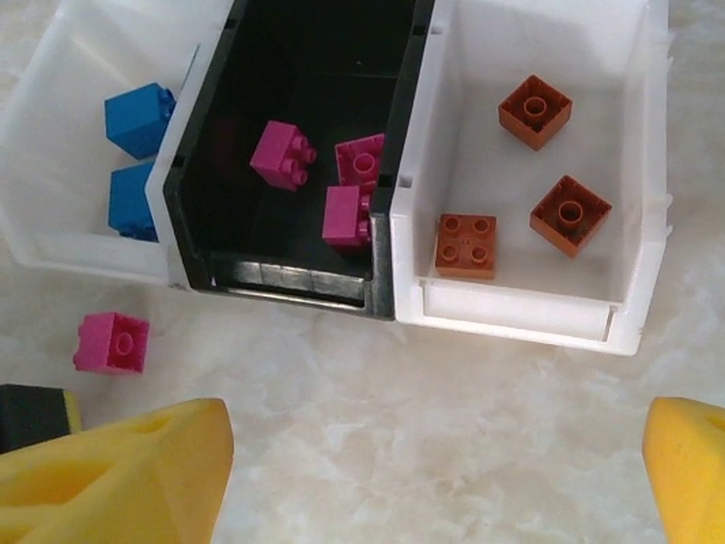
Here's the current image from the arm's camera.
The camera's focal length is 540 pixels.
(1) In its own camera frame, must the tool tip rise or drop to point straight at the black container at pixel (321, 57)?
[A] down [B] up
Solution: B
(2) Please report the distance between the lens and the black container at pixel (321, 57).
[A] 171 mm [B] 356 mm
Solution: B
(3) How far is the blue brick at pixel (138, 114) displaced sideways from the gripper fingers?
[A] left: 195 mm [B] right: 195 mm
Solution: A
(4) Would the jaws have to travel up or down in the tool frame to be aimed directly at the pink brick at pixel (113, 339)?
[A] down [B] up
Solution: A
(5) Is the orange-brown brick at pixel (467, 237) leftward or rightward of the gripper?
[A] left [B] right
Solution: B
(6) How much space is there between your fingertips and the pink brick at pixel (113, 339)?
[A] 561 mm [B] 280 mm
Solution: B
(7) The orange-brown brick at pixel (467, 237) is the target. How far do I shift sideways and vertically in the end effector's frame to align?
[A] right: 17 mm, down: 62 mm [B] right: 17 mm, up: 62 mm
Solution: A
